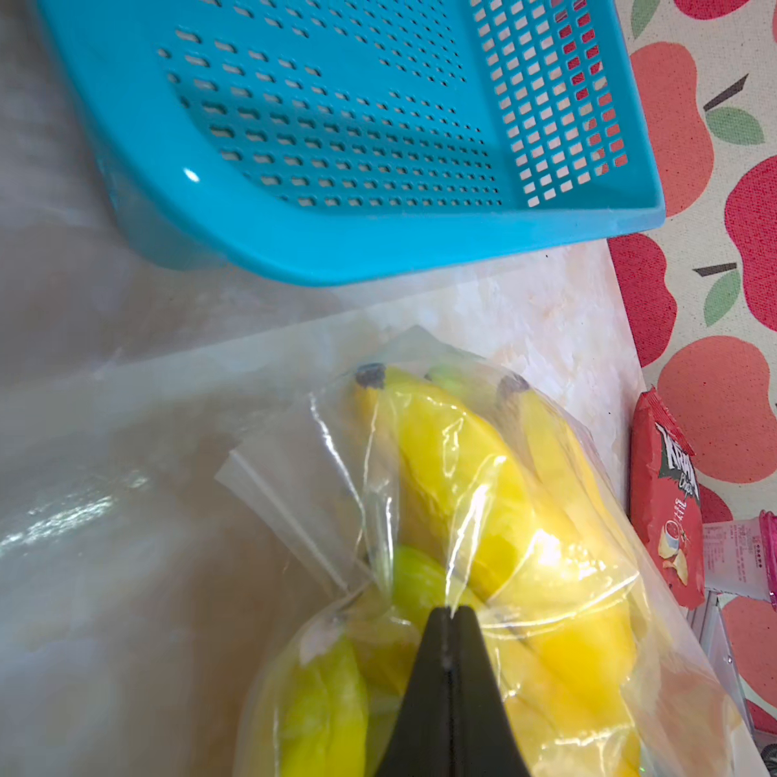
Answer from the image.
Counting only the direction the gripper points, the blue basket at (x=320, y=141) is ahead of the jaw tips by 0.182 m.
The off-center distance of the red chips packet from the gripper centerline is 0.217 m right.
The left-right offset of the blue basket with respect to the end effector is 0.066 m left.
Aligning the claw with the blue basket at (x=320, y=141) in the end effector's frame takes 0.066 m left and 0.090 m up.
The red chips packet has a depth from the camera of 0.441 m.
